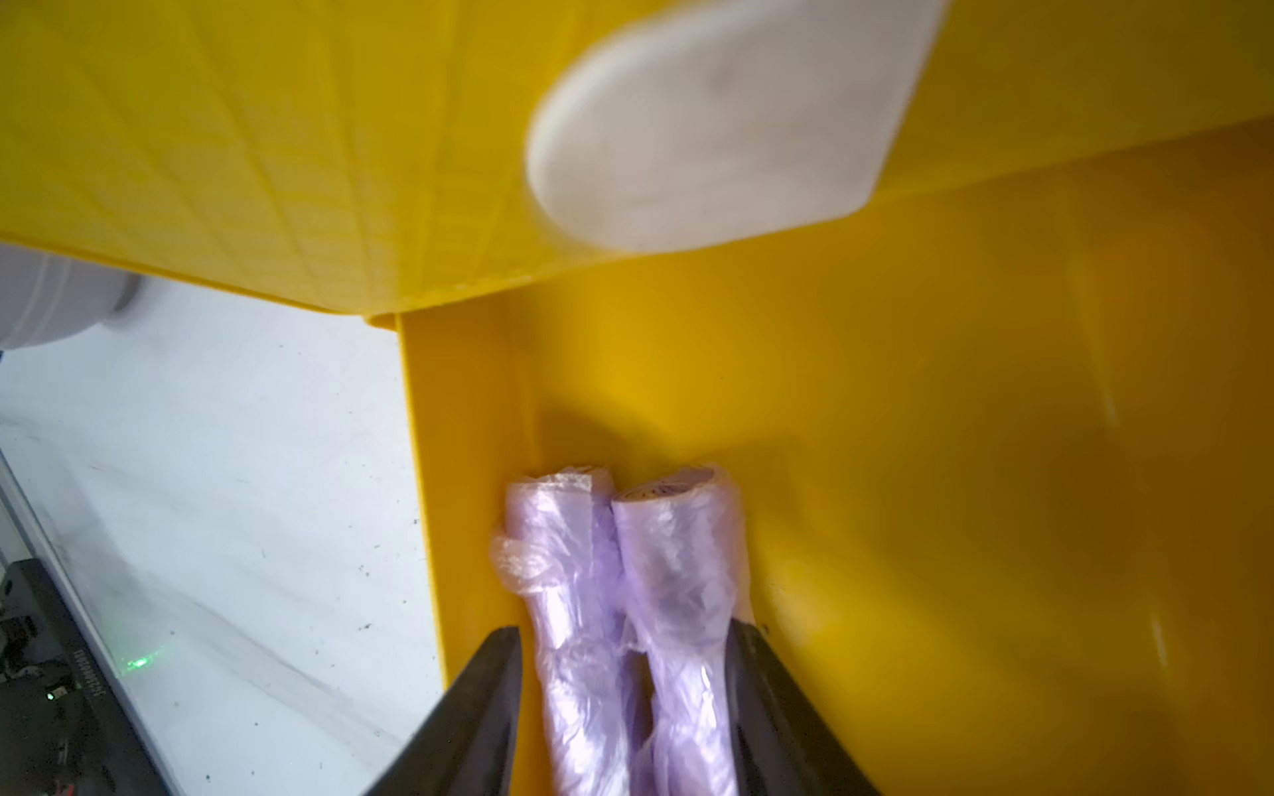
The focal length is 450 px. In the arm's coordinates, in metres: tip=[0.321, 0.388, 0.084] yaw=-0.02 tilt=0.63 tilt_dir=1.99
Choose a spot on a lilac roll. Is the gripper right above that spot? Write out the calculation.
Lilac roll: pixel (679, 518)
Spot straight below the gripper: (655, 608)
Gap right in the picture ≈ 0.008 m
Gap up in the picture ≈ 0.023 m
Picture right, in the arm's axes = (cos(yaw), sin(yaw)) = (cos(-0.02), sin(-0.02)) = (1.000, -0.020)
Picture up, in the arm's axes = (-sin(yaw), cos(yaw)) = (0.020, 1.000)
Move = gap right × picture right + gap up × picture up = 0.008 × (1.000, -0.020) + 0.023 × (0.020, 1.000) = (0.008, 0.023) m
New position = tip + move = (0.321, 0.388) + (0.008, 0.023) = (0.329, 0.411) m
Distance to move = √(0.008² + 0.023²) = 0.024 m
Lined up (within 0.02 m)? 0.024 ≥ 0.02, so no
